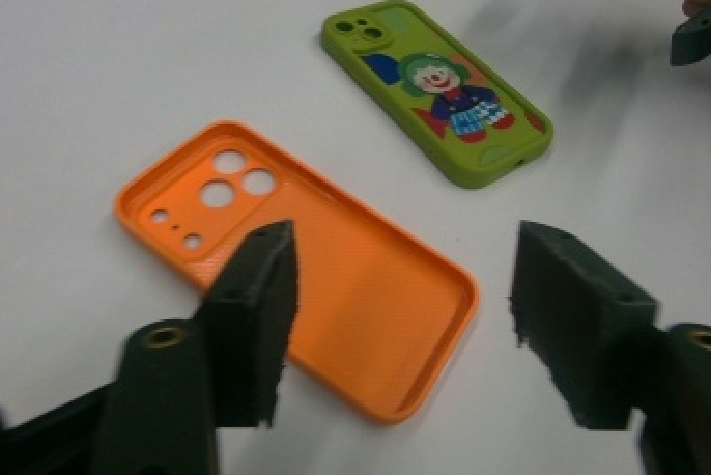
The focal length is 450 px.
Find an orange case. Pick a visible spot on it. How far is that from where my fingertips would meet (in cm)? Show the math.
Where the fingertips would meet: pixel (408, 251), depth ≈ 11.2 cm
Orange case: pixel (386, 295), depth ≈ 19.6 cm
Forward = object depth - fingertip depth = 19.6 - 11.2 = 8.4 cm
Right of the fingertips ≈ -0.1 cm
Down from the fingertips ≈ 2.4 cm
Straight-line distance = sqrt(forward^2 + right^2 + down^2) = sqrt(8.4^2 + (-0.1)^2 + 2.4^2) = 8.7 cm
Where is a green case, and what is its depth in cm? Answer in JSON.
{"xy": [481, 131], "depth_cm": 24.8}
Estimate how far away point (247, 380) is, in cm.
7.4
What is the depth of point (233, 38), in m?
0.28
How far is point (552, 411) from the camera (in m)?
0.18
